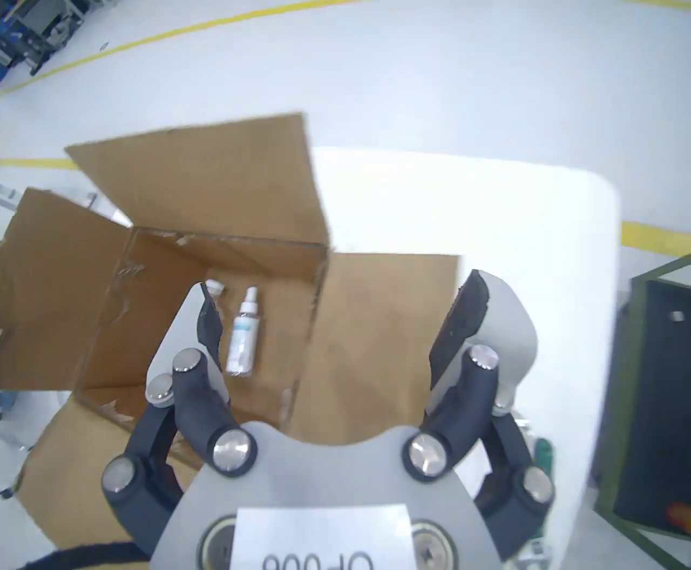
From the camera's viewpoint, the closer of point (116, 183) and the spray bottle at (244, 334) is point (116, 183).
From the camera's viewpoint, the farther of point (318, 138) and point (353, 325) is point (318, 138).
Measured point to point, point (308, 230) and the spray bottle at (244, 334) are 9.1 inches apart.
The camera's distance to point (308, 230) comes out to 10.2 inches.
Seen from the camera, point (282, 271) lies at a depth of 16.0 inches.
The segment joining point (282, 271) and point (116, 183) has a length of 9.0 inches.
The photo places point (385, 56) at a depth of 53.1 inches.
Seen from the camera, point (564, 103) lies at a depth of 39.6 inches.
